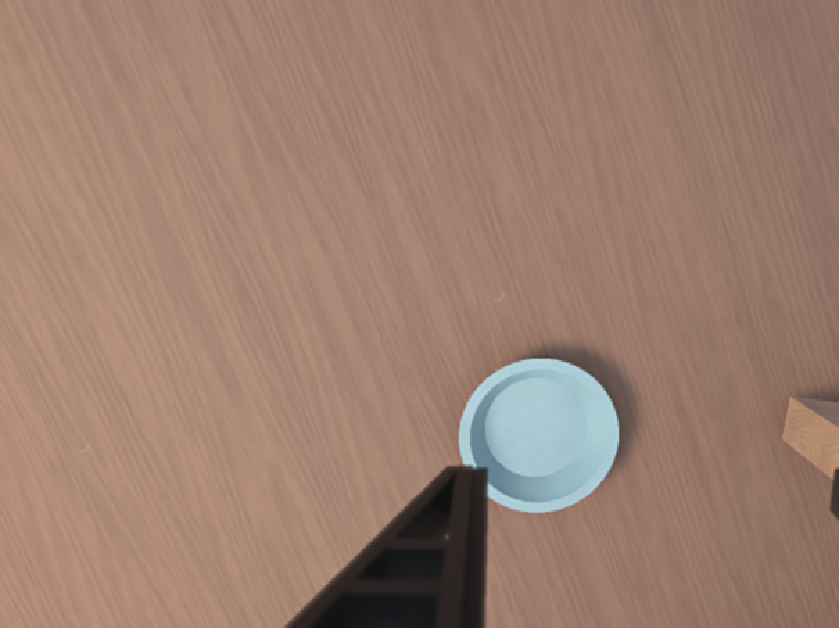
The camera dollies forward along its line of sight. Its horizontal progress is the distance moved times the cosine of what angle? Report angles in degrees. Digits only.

79

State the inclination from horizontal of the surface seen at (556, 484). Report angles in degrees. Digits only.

58

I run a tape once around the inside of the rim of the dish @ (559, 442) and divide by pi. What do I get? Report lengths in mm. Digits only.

59

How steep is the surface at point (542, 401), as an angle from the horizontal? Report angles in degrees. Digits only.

0

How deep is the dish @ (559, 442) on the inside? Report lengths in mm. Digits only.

12

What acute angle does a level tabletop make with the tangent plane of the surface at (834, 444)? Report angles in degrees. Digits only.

90

